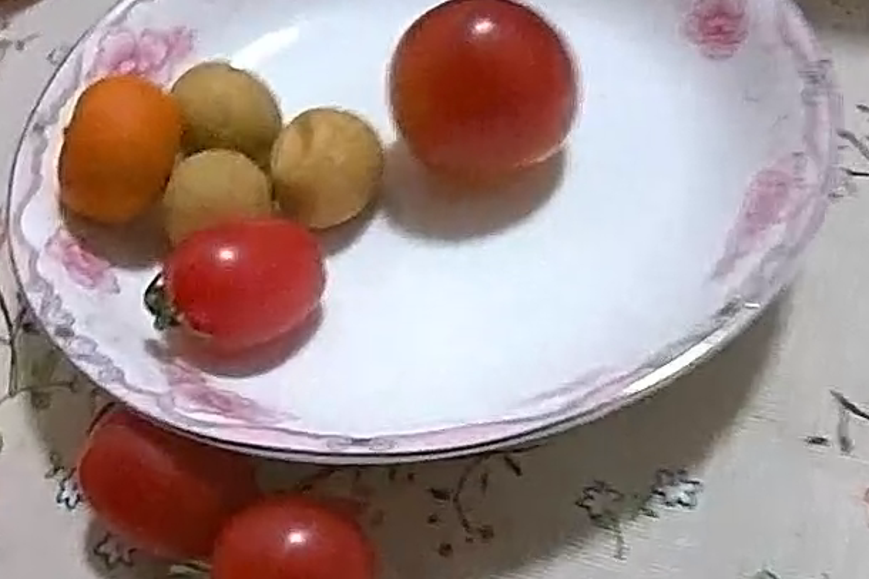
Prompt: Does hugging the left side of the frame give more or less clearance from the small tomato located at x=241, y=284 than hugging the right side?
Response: less

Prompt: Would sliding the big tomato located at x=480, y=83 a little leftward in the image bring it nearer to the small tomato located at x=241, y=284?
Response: yes

